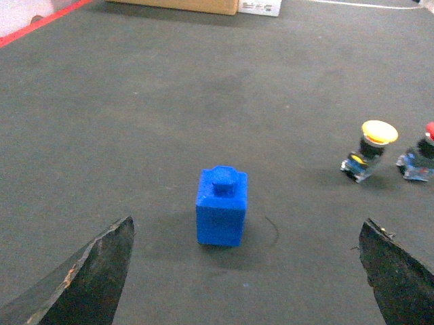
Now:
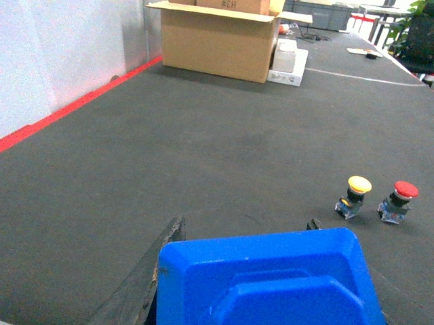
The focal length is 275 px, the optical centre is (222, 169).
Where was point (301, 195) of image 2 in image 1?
[293, 154]
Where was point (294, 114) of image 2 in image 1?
[274, 49]
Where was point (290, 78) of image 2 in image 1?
[266, 7]
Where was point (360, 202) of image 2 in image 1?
[378, 156]
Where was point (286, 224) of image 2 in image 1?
[276, 199]
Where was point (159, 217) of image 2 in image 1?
[86, 209]
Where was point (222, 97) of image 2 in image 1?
[180, 34]
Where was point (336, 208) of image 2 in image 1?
[343, 168]
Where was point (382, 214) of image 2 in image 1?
[404, 170]
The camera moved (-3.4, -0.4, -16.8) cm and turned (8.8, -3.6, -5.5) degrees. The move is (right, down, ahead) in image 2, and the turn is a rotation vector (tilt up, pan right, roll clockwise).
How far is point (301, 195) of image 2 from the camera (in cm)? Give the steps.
Match in image 1: (293, 154)
Lens distortion: small
Corrected for the turn = (293, 154) rotated by (-8.8, 3.6, 5.5) degrees = (311, 204)
Shift in x = 311 - 301 = 10 px
Pixels from centre = 311 - 222 = 89 px
Depth = (focal length × move right - pixels from centre × move ahead) / shift = (275 × (-3.4) - 89 × (-16.8)) / 10 = (-935 - (-1495.2)) / 10 = 560.2 / 10 = 56.0 cm
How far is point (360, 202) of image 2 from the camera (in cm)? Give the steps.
Match in image 1: (378, 156)
Lens distortion: small
Corrected for the turn = (378, 156) rotated by (-8.8, 3.6, 5.5) degrees = (402, 215)
Shift in x = 402 - 360 = 42 px
Pixels from centre = 402 - 222 = 180 px
Depth = (focal length × move right - pixels from centre × move ahead) / shift = (275 × (-3.4) - 180 × (-16.8)) / 42 = (-935 - (-3024)) / 42 = 2089 / 42 = 49.7 cm
